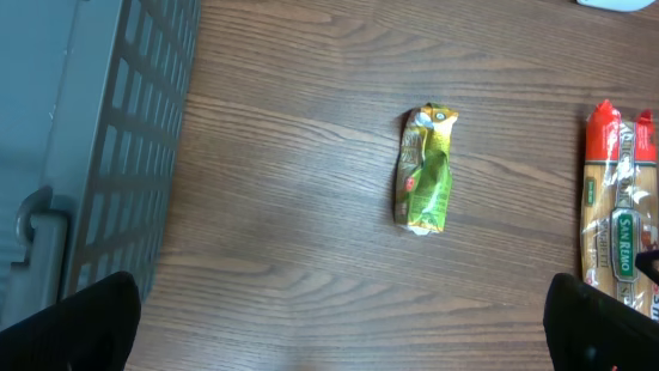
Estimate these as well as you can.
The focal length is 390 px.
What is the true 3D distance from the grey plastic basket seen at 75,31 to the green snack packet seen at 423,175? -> Just about 30.9 cm.
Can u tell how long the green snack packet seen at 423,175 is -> Around 13.5 cm long.
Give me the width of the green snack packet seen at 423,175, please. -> It's about 5.5 cm across.
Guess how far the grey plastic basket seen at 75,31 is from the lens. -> Maybe 17.7 cm.
